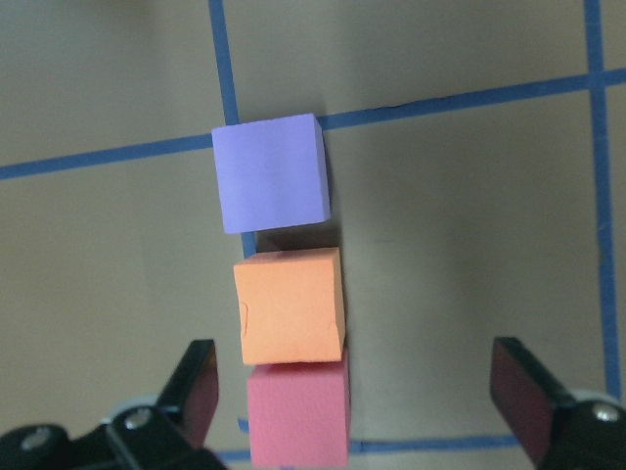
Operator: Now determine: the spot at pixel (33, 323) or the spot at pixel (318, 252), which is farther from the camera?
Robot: The spot at pixel (33, 323)
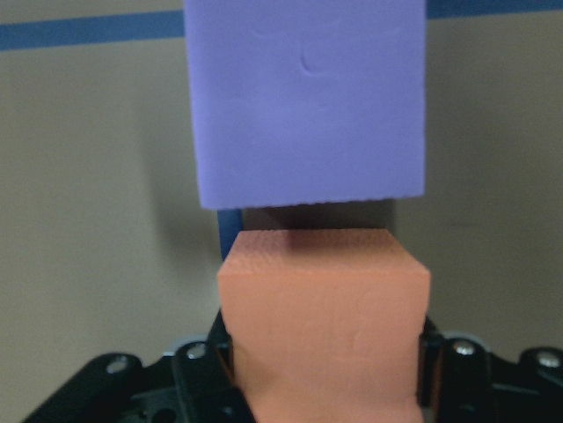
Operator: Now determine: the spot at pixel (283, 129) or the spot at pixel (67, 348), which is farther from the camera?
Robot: The spot at pixel (67, 348)
